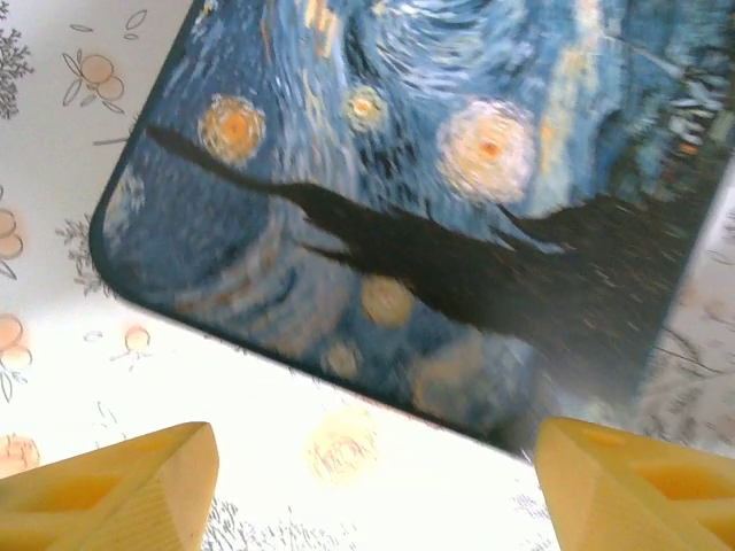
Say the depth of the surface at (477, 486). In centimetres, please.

Somewhere near 18.2 centimetres.

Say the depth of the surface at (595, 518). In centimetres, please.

Somewhere near 7.2 centimetres.

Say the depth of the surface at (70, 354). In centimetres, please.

Somewhere near 15.4 centimetres.

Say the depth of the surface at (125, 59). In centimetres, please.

Somewhere near 15.4 centimetres.

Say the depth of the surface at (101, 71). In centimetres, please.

Somewhere near 15.3 centimetres.

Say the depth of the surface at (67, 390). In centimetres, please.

Somewhere near 15.5 centimetres.

